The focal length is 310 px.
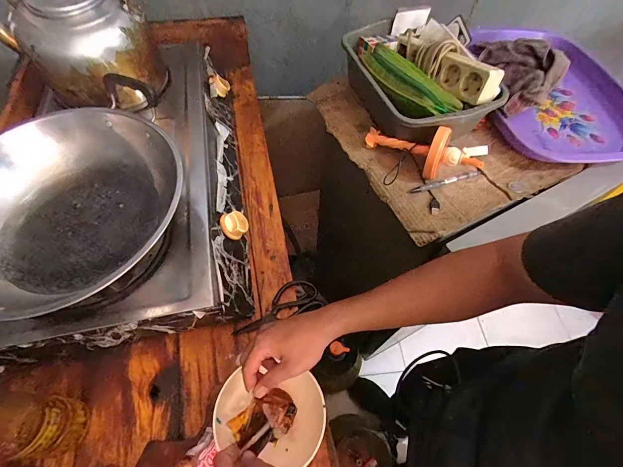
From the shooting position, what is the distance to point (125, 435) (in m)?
0.46

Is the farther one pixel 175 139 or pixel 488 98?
pixel 175 139

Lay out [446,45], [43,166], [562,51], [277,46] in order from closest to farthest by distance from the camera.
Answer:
1. [43,166]
2. [446,45]
3. [562,51]
4. [277,46]

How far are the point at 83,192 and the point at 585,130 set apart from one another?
92.0cm

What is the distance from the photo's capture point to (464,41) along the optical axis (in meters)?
0.60

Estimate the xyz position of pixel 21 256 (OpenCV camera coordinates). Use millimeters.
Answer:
(-406, 32, 437)

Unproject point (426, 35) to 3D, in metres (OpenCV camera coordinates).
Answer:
(0.238, -0.412, 0.647)

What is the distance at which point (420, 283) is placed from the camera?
394mm

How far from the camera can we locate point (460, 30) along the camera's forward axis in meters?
0.60

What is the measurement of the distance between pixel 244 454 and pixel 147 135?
0.46 m

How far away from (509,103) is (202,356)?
2.384 ft

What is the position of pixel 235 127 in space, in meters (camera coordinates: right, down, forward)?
(-0.189, -0.264, 0.779)

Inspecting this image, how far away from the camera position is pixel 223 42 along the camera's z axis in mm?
826

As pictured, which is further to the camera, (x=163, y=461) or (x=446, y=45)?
(x=446, y=45)

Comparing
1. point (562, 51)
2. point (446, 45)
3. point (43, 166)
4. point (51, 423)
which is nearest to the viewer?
point (51, 423)

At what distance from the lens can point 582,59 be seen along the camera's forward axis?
0.60 metres

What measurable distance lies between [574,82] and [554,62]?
6.5 centimetres

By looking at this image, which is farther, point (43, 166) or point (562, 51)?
point (562, 51)

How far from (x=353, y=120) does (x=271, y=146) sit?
1018 millimetres

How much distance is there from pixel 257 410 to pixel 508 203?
1.661 ft

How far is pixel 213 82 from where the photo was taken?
0.71m

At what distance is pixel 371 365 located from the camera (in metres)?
1.36

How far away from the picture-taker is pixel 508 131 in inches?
22.71
